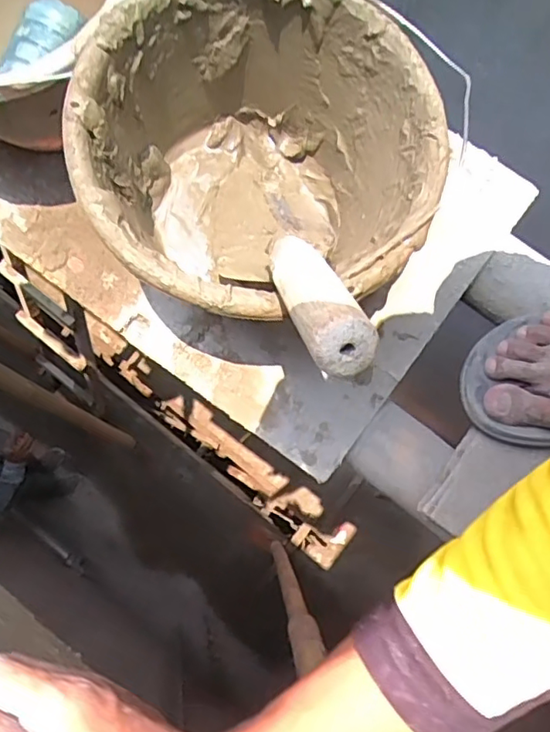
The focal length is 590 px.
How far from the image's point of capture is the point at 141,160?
18.57 inches

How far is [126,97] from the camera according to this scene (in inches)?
16.05

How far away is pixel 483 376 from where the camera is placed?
497mm

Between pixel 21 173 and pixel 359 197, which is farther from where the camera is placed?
pixel 21 173

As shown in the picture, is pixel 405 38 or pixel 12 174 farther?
pixel 12 174

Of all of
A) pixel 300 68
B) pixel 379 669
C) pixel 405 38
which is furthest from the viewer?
pixel 300 68

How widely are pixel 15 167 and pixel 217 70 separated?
0.23 m

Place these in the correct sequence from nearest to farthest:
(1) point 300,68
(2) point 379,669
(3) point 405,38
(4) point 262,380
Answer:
1. (2) point 379,669
2. (3) point 405,38
3. (1) point 300,68
4. (4) point 262,380

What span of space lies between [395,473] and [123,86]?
373mm

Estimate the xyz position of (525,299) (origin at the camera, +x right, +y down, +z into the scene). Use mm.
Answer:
(228, -61, 531)

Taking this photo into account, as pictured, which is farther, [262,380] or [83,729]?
[262,380]

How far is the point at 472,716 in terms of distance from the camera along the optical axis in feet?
0.93

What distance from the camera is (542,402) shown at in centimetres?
47.1

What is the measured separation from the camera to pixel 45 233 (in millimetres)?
551

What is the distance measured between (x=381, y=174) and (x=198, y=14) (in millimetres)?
172

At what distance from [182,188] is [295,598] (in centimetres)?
161.2

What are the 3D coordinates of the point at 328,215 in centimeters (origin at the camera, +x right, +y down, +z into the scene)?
(4.8, -13.5, 52.8)

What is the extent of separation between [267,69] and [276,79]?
1.1 cm

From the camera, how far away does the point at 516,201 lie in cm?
55.2

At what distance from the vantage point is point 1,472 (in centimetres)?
265.7

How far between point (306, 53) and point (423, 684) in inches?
16.44

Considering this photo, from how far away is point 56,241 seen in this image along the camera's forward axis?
1.798ft

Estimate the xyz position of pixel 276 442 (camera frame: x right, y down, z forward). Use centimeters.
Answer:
(0.2, 6.6, 52.2)
